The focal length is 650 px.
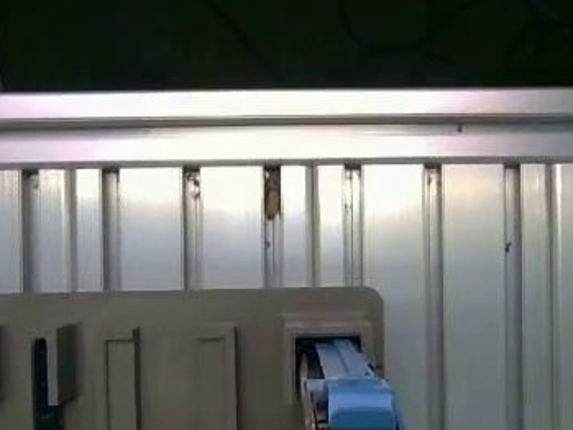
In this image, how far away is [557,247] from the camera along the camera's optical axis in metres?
0.32

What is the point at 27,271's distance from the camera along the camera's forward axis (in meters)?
0.33

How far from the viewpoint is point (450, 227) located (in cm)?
32.1

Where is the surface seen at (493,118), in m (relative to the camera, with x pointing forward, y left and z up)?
(0.324, -0.104, 0.048)

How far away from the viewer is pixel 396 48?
3.799ft

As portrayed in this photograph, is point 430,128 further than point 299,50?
No

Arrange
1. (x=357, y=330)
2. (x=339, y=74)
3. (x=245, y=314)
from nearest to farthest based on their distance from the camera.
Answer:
(x=357, y=330) < (x=245, y=314) < (x=339, y=74)

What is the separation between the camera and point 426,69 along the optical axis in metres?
1.16

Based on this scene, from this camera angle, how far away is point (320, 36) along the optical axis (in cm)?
116.4

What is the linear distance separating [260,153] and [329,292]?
0.08 metres

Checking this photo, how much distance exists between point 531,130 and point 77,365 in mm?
249

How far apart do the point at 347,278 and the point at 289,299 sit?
0.101 ft

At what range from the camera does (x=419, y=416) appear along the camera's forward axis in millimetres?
315

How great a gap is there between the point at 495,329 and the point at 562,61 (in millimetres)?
972

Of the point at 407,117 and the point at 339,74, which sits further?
the point at 339,74

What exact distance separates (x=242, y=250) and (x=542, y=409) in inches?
6.68

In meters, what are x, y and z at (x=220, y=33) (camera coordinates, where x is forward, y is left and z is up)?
(1.172, 0.114, 0.317)

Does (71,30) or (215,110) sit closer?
(215,110)

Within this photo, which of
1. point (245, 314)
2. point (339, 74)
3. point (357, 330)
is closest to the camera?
point (357, 330)

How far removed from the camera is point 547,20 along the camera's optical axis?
1151 millimetres

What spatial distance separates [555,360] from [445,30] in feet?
3.09

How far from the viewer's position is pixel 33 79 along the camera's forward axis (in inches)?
46.60

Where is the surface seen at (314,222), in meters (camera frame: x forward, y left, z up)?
(0.324, -0.014, -0.004)
